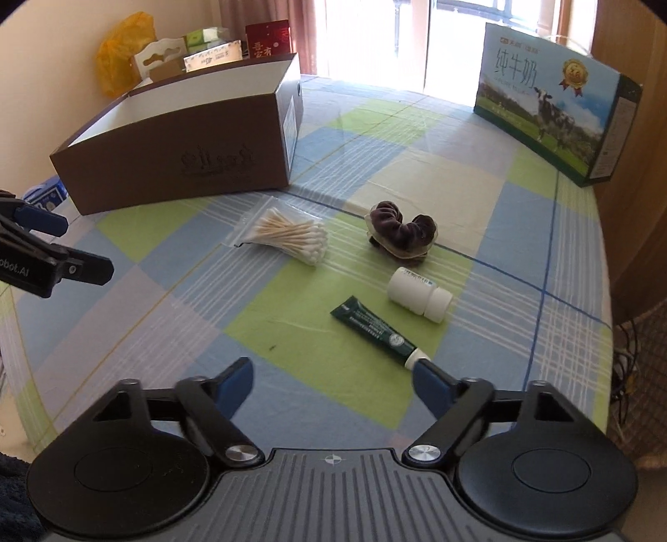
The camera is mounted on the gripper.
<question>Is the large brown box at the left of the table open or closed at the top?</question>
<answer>Open at the top</answer>
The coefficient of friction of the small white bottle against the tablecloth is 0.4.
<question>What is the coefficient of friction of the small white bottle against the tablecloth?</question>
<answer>0.4</answer>
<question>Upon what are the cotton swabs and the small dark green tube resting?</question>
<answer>They are resting on a table covered with a checkered cloth.</answer>
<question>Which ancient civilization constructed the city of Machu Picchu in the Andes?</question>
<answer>Machu Picchu was constructed by the Inca civilization.</answer>
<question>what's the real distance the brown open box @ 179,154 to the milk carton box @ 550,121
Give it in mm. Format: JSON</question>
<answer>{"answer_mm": 530}</answer>
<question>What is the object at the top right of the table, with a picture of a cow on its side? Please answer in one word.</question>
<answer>Box</answer>
